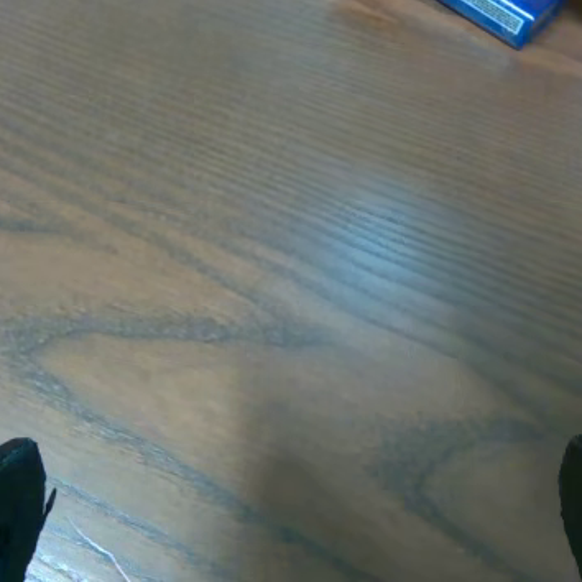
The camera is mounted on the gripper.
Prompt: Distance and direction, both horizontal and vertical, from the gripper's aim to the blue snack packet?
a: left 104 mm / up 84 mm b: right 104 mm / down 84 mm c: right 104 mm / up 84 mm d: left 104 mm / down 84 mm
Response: c

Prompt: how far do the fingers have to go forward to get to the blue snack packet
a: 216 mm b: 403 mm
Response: a

